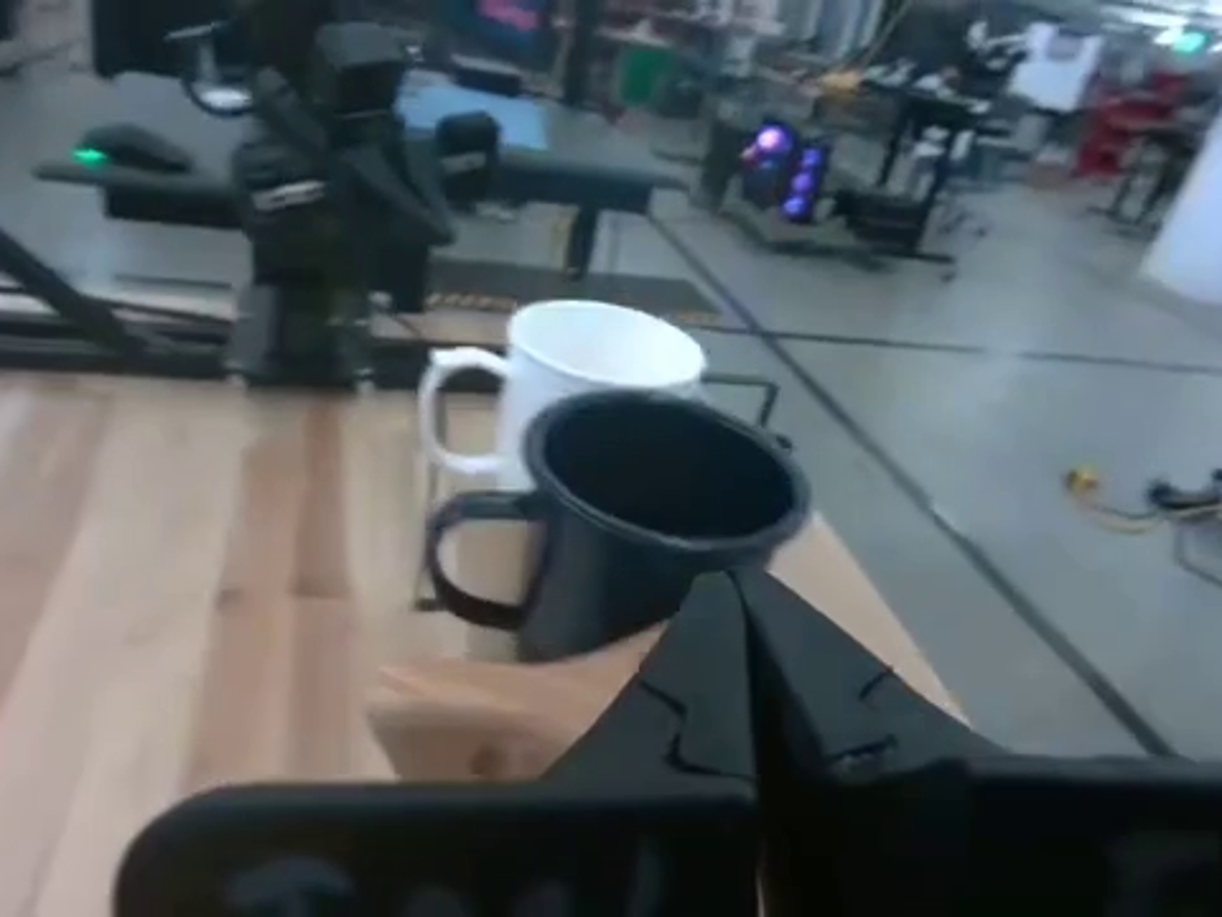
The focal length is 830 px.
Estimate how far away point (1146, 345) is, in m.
4.377
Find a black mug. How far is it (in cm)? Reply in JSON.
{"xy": [665, 505], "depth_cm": 33.3}
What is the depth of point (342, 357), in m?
0.746
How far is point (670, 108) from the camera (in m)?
5.584
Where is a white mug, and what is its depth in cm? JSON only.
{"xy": [584, 345], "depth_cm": 37.1}
